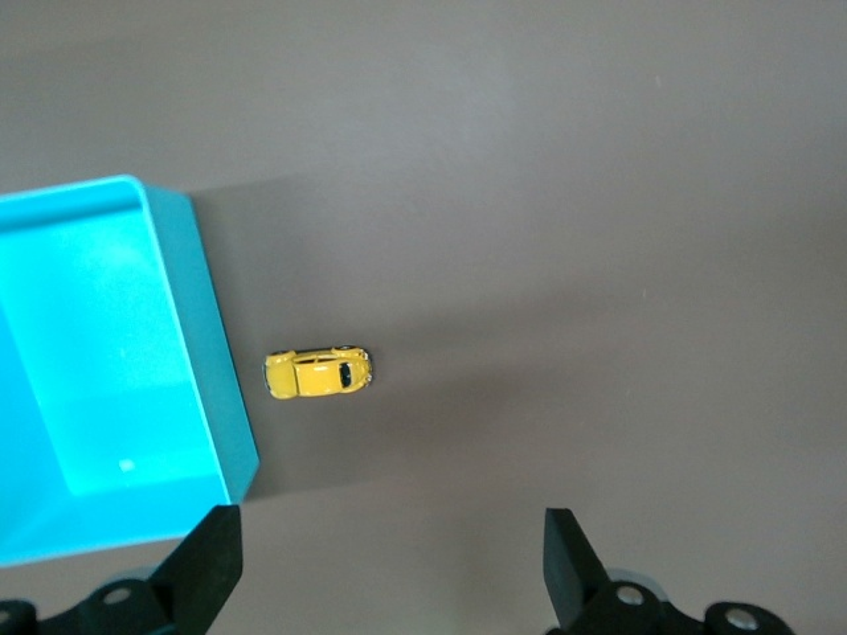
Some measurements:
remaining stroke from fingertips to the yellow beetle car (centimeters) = 34
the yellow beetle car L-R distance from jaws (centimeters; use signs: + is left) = 9
